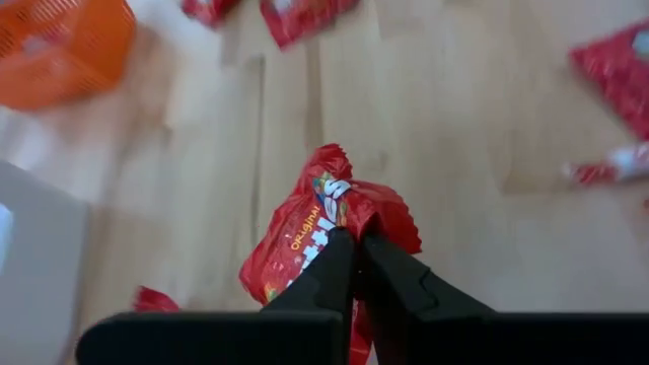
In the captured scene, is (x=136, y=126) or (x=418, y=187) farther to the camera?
(x=136, y=126)

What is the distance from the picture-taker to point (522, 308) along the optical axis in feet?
0.444

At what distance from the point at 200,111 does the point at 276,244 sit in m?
0.163

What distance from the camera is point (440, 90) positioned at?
0.190 meters

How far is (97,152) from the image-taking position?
274 millimetres

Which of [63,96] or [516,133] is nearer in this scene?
[516,133]

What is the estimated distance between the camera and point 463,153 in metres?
0.170

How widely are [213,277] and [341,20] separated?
197 mm

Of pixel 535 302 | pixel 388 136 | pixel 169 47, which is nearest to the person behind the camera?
pixel 535 302

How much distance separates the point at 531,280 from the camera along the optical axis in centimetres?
13.8

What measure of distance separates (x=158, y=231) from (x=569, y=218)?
23.1 centimetres

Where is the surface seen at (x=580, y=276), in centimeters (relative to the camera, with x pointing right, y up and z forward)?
(10.4, -3.7, 13.3)

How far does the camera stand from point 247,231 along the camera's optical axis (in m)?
0.194

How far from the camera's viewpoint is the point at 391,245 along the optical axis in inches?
3.58

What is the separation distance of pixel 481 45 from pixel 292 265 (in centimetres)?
16.9

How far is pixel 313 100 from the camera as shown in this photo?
0.218 meters

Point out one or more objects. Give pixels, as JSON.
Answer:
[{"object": "red packet", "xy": [322, 235]}]

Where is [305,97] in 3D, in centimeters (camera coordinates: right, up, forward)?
(-1.5, 5.9, 22.2)
